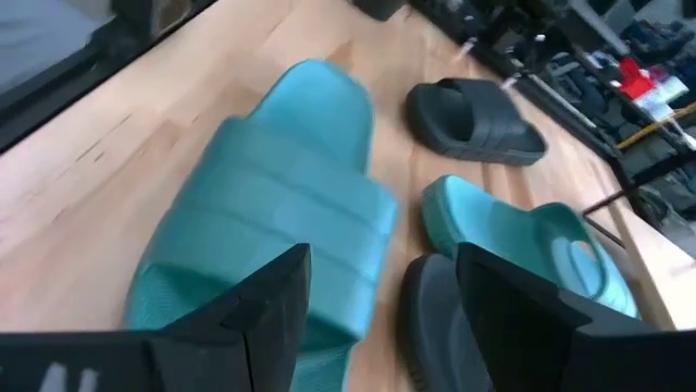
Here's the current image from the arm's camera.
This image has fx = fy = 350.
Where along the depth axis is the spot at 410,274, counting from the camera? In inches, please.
Roughly 8.9 in

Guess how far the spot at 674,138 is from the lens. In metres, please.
Roughly 2.441 m

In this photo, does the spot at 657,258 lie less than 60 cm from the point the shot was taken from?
Yes

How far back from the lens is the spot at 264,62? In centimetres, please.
Roughly 30.1 cm

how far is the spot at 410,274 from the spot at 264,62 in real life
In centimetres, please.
Roughly 21.3 cm

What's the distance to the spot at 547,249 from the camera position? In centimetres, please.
Roughly 32.3 cm

